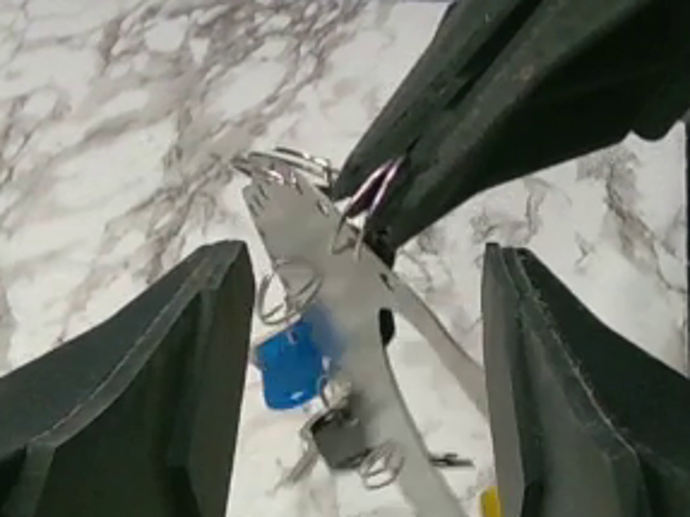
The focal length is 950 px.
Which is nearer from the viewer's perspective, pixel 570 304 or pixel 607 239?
pixel 570 304

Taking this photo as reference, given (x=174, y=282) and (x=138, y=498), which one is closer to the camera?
(x=138, y=498)

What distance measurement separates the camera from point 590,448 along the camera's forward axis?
75 mm

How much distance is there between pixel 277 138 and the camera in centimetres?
68.5

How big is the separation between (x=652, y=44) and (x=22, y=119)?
2.098 feet

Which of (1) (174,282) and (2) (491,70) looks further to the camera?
(2) (491,70)

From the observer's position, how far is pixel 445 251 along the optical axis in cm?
58.0

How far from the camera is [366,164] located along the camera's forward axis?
17.6 centimetres

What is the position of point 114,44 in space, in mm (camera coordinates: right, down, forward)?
(-199, -186, 815)

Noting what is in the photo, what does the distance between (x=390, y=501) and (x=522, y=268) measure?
35.5cm

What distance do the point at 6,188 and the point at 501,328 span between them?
2.005 ft

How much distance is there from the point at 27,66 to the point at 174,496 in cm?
76.2

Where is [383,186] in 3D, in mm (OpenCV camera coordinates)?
(7, -14, 177)

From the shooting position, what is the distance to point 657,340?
510 millimetres

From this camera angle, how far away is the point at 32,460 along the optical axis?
2.83 inches

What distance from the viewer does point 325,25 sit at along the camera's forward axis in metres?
0.792

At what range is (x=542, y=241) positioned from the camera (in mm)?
575
